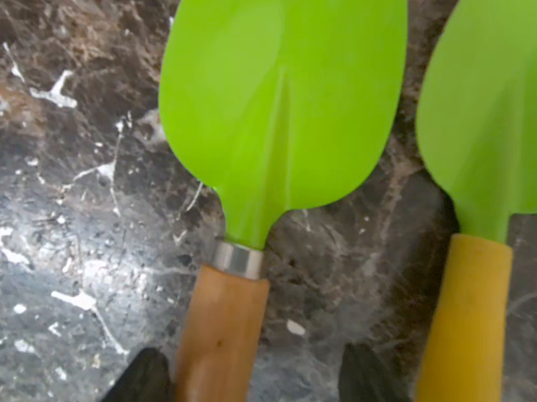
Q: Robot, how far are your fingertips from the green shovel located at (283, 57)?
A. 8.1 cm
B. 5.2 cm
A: A
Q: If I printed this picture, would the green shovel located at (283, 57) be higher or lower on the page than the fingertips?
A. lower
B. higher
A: B
